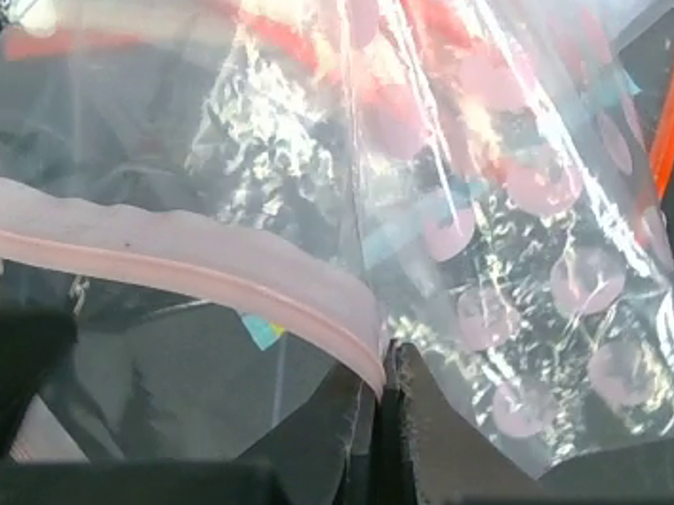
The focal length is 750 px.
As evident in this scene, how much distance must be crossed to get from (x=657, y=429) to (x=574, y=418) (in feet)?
0.15

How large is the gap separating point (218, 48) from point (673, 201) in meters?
0.23

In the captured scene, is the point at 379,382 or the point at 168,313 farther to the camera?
the point at 168,313

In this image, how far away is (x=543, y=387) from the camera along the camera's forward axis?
333 mm

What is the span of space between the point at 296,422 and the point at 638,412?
28.9cm

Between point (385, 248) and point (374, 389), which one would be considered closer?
point (374, 389)

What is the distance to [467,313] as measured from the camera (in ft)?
1.07

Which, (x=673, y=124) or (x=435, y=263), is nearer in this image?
(x=435, y=263)

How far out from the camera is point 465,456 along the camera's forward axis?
0.286ft

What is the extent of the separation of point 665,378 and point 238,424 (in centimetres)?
19.8

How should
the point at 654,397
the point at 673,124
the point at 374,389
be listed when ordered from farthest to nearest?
the point at 673,124, the point at 654,397, the point at 374,389

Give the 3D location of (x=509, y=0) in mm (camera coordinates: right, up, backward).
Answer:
(77, 112, -331)

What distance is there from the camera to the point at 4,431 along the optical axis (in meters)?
0.21

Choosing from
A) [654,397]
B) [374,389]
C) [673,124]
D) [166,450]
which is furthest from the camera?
[673,124]

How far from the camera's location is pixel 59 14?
0.32m

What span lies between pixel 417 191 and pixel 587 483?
162 millimetres

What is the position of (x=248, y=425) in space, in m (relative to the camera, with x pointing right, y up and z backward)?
(-0.038, -0.075, -0.324)

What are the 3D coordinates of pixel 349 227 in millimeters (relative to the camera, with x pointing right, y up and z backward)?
(6, 10, -320)

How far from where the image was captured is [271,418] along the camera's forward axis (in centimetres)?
32.5

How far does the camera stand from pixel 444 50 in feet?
1.06

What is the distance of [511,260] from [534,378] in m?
0.06

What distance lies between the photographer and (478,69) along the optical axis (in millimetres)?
325

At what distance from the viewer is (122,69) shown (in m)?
0.32
